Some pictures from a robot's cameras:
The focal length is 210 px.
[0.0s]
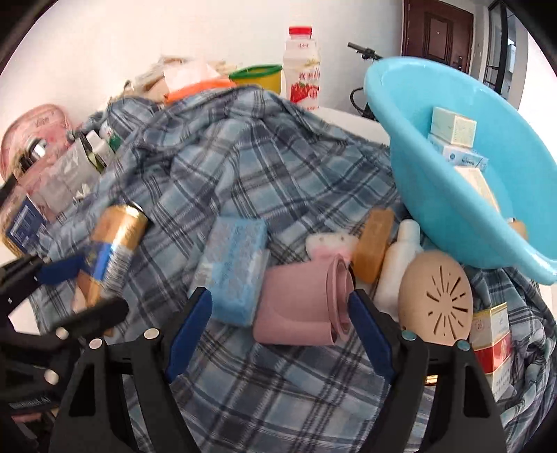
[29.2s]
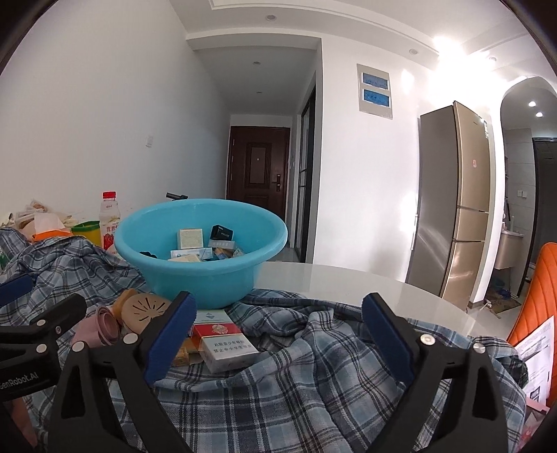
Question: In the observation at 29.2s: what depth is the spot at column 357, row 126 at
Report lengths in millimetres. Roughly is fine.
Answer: 1481 mm

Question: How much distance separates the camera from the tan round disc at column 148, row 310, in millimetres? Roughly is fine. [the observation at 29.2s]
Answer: 220 mm

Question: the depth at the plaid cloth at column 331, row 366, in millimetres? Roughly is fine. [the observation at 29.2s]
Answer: 200 mm

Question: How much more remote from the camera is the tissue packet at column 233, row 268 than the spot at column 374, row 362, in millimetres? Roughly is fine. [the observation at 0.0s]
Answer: 71 mm

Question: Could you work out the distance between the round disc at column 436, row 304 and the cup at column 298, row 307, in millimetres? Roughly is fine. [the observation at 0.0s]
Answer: 93 mm

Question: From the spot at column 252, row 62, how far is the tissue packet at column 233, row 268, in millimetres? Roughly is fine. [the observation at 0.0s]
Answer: 908 mm

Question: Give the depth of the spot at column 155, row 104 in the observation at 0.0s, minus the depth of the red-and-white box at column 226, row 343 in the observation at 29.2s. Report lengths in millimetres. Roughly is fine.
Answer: 109 mm

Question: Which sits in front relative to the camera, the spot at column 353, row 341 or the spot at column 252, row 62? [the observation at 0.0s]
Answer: the spot at column 353, row 341

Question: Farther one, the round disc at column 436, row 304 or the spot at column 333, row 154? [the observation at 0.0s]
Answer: the spot at column 333, row 154

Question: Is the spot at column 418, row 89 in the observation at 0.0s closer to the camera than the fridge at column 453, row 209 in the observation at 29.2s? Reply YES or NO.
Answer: YES

